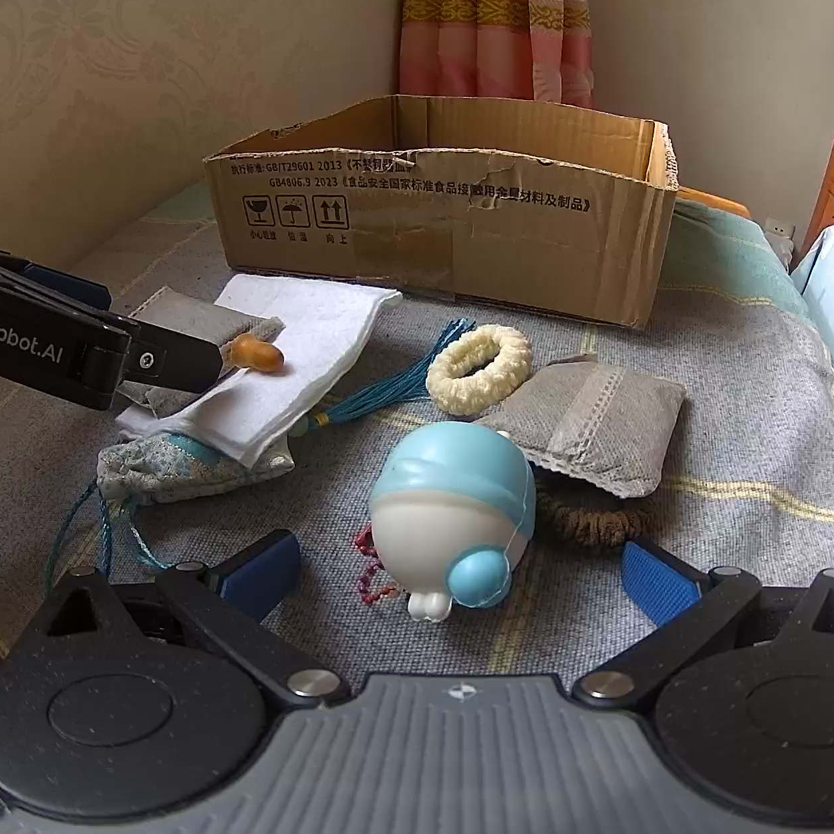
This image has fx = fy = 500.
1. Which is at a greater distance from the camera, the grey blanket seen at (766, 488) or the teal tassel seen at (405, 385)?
I'd go with the teal tassel.
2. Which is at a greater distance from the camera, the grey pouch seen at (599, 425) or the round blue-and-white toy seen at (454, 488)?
I'd go with the grey pouch.
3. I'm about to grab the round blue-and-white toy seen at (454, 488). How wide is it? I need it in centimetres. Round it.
Something like 4 cm.
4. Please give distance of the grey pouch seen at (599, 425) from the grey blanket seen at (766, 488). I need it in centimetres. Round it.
Looks like 7 cm.
